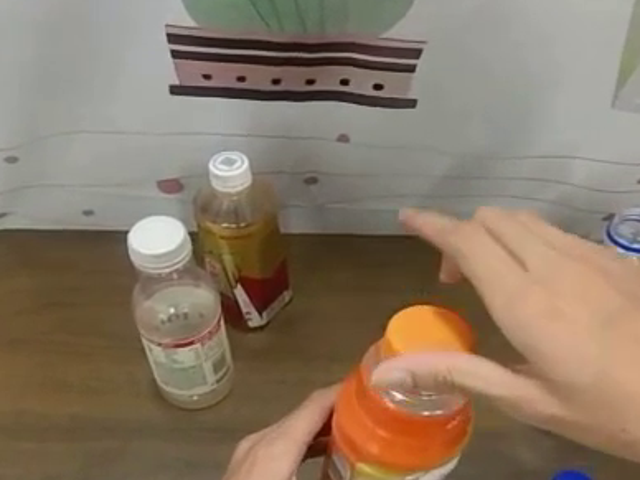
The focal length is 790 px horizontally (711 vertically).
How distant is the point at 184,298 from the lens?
55.7cm

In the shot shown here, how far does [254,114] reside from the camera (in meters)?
0.631

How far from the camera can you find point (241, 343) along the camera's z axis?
0.680m

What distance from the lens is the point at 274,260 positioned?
0.640 m

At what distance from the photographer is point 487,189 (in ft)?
2.325

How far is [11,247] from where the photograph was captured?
0.749 meters

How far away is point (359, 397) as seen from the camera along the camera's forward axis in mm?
383

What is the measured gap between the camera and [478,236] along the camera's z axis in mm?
327

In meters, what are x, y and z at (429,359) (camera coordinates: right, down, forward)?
(0.043, 0.053, 0.321)

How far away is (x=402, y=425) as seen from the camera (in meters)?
0.378
